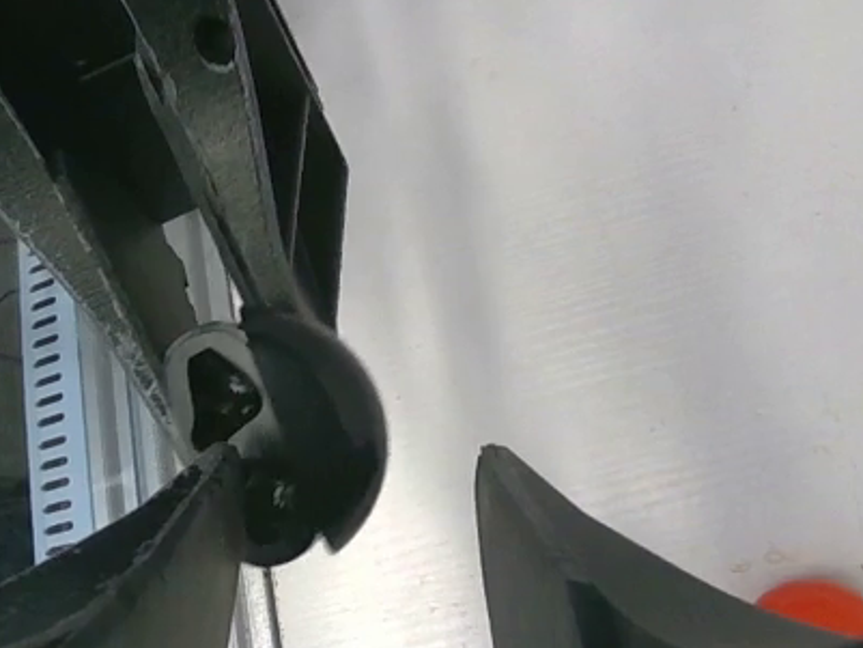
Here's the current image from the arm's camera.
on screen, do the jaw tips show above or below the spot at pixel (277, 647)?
Above.

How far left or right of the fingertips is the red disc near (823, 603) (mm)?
153 millimetres to the right.

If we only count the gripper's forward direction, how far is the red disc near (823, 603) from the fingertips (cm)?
About 3.3 centimetres.

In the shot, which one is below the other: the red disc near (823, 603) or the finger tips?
The red disc near (823, 603).

